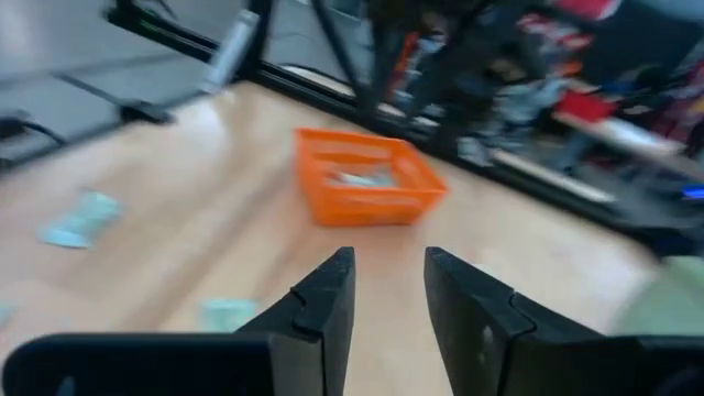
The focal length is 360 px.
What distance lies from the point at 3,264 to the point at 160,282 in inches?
3.54

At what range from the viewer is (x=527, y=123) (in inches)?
79.51

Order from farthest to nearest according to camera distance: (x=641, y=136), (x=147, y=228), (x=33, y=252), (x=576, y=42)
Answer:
1. (x=641, y=136)
2. (x=576, y=42)
3. (x=147, y=228)
4. (x=33, y=252)

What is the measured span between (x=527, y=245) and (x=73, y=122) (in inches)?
21.25

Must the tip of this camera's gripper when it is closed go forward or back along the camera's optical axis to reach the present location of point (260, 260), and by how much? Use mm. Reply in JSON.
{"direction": "forward", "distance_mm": 186}

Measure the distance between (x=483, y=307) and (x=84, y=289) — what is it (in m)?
0.257

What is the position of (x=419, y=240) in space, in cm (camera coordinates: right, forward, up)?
(7.2, 39.3, -4.4)

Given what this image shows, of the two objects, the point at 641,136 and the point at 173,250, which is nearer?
the point at 173,250

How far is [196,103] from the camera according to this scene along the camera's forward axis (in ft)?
1.590

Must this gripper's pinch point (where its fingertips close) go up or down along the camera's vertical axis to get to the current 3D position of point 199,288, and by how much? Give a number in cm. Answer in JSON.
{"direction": "down", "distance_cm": 4.5}

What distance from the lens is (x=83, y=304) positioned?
0.220 metres

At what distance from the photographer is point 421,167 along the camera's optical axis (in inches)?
16.64

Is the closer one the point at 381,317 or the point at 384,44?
the point at 384,44

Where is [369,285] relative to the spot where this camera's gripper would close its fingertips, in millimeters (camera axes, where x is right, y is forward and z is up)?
(2, 203, -56)

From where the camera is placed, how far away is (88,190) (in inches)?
11.60

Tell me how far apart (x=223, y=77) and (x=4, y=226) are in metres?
0.362

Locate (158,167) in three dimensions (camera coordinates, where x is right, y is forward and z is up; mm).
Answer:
(-192, 348, 32)

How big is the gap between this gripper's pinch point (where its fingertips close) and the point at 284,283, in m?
0.193

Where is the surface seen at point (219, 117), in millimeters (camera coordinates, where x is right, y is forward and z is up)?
(-179, 473, 111)

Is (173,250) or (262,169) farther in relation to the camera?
(262,169)

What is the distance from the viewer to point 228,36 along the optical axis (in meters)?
0.564

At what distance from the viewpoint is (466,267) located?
0.291ft

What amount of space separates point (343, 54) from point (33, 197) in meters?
0.433

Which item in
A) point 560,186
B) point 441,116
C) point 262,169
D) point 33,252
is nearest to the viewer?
point 33,252

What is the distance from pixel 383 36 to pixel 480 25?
69 millimetres

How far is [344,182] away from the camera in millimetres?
426

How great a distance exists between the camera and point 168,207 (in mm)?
310
